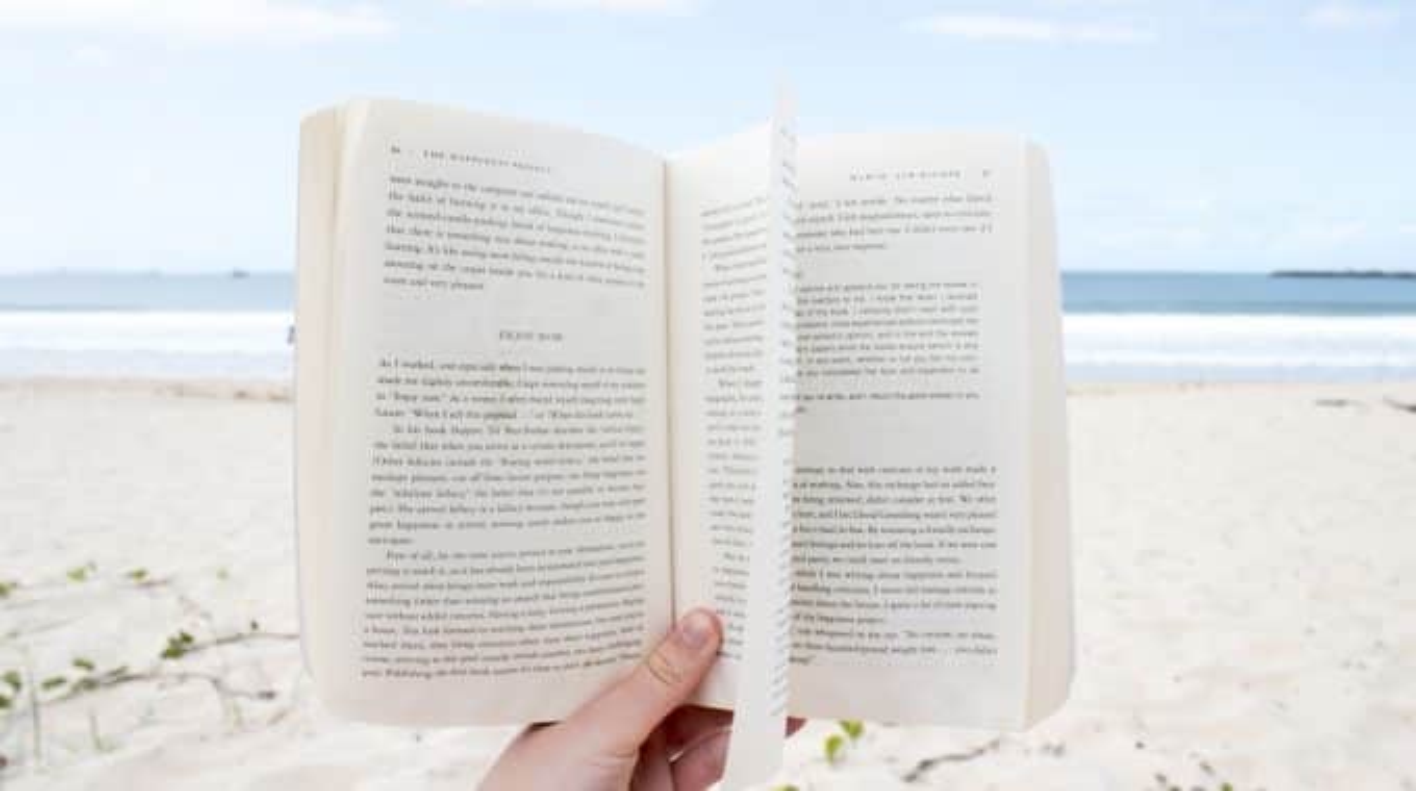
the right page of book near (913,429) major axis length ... 198 mm.
